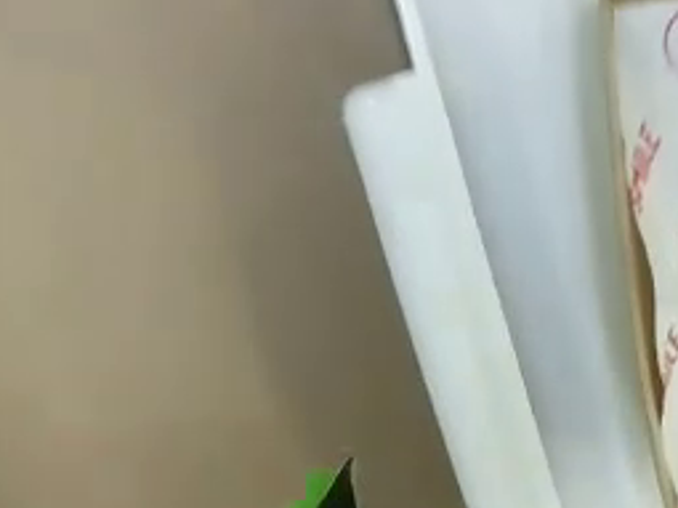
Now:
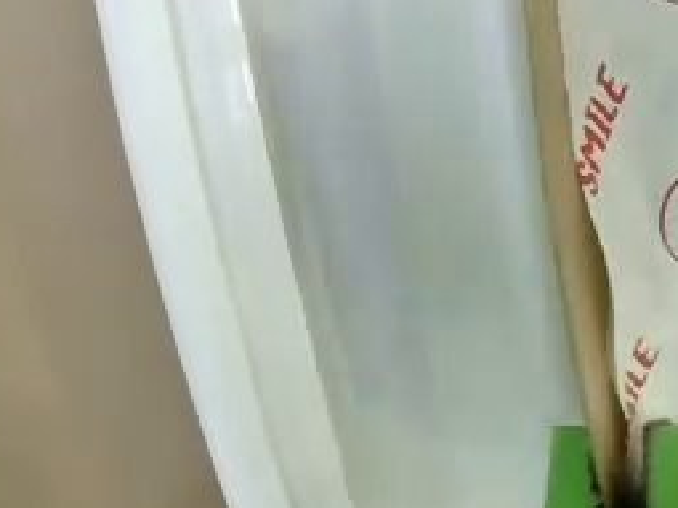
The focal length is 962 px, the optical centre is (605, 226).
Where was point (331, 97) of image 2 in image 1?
[508, 188]
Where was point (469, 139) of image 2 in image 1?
[603, 207]
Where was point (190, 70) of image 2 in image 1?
[423, 178]
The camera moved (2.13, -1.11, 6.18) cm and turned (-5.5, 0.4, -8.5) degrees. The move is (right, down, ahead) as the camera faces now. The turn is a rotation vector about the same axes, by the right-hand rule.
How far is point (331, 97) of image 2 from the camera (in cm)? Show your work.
Same point in image 1: (508, 188)
Lens distortion: too large to triangulate
Depth by eye ≈ 13.6 cm
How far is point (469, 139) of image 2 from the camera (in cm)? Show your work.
Same point in image 1: (603, 207)
Lens distortion: small
Corrected for the turn = (603, 207) rotated by (5.5, -0.4, 8.5) degrees = (606, 114)
Parallax in x = 606 - 469 = 137 px
Pixels from centre = 606 - 605 = 1 px
Depth = (focal length · move right - pixels from centre · move ahead) / parallax = (962 · 2.13 - 1 · 6.18) / 137 = (2049.06 - 6.18) / 137 = 2042.88 / 137 = 14.9 cm
